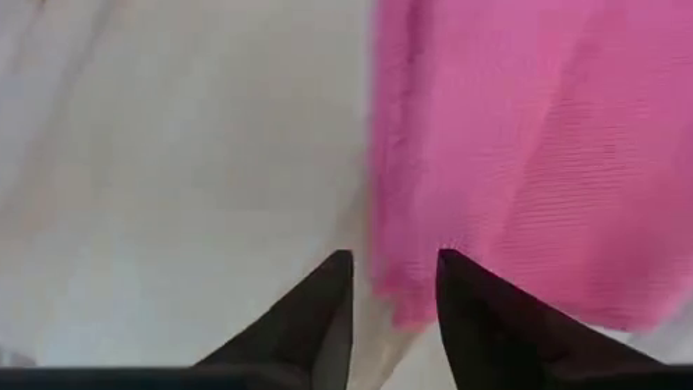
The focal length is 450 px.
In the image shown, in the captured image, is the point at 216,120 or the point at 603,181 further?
the point at 603,181

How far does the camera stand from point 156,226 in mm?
120

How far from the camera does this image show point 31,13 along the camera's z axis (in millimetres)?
102

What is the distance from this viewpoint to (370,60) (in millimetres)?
117

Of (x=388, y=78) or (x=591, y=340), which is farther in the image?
(x=388, y=78)

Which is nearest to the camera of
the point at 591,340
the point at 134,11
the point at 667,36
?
the point at 591,340

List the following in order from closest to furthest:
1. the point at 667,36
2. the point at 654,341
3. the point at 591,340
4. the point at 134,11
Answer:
the point at 591,340
the point at 134,11
the point at 667,36
the point at 654,341

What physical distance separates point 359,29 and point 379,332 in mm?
88

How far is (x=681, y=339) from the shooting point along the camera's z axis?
159mm

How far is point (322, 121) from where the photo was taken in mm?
119

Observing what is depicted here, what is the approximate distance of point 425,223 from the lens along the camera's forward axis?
0.429ft

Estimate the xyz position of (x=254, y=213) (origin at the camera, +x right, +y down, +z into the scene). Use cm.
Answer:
(-2.5, 0.5, 12.3)

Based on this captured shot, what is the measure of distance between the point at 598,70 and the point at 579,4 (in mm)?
19

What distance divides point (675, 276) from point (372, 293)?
103 mm

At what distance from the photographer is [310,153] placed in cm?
12.1

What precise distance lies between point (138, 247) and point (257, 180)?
3.6 centimetres

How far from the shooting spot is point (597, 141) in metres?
0.132

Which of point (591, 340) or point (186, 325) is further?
point (186, 325)

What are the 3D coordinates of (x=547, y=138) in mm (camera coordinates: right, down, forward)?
(58, -16, 130)

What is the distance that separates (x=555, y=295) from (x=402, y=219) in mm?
59

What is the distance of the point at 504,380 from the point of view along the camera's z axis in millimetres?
69

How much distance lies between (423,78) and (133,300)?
0.099m

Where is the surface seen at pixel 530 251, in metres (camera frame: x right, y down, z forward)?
(0.057, 0.017, 0.138)
